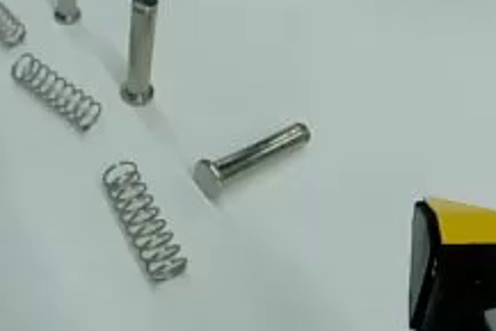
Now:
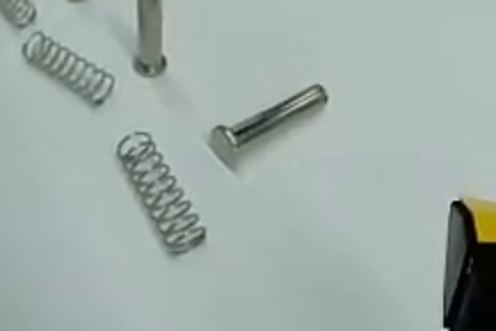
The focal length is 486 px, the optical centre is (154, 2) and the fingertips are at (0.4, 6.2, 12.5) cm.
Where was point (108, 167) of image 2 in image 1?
[93, 194]
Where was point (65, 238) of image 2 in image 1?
[49, 261]
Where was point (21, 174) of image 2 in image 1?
[7, 195]
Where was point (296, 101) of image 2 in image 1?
[278, 138]
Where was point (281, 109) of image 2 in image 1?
[264, 146]
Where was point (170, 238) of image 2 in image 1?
[152, 266]
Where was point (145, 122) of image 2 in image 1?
[130, 151]
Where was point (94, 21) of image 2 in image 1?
[84, 46]
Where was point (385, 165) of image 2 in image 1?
[360, 204]
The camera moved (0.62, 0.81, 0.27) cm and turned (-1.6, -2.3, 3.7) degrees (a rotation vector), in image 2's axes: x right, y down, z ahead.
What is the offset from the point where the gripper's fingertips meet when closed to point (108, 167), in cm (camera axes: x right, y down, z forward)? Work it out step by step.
In image 1: (93, 194)
Lens distortion: large, but it has little effect on this depth
With the camera's turn undone = (93, 194) rotated by (1.6, 2.3, -3.7) degrees = (125, 181)
Parallax in x = 125 - 108 = 17 px
Pixels from centre = 125 - 154 = -29 px
Depth = (focal length * move right - pixels from centre * move ahead) / parallax = (486 * 0.62 - (-29) * 0.27) / 17 = (301.32 - (-7.83)) / 17 = 309.15 / 17 = 18.2 cm
Right of the camera ≈ -1.8 cm
Down from the camera ≈ 6.5 cm
Offset = (right, down, depth) - fingertips = (-1.8, 6.5, 18.2) - (0.4, 6.2, 12.5) = (-2.2, 0.3, 5.7) cm
Would the fingertips close on that exact spot? no
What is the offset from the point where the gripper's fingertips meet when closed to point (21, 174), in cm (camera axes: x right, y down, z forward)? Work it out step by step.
In image 1: (7, 195)
Lens distortion: too large to triangulate
Depth ≈ 18.7 cm
Right of the camera ≈ -5.5 cm
Down from the camera ≈ 7.1 cm
Offset = (right, down, depth) - fingertips = (-5.5, 7.1, 18.7) - (0.4, 6.2, 12.5) = (-5.9, 0.9, 6.2) cm
Would the fingertips close on that exact spot? no
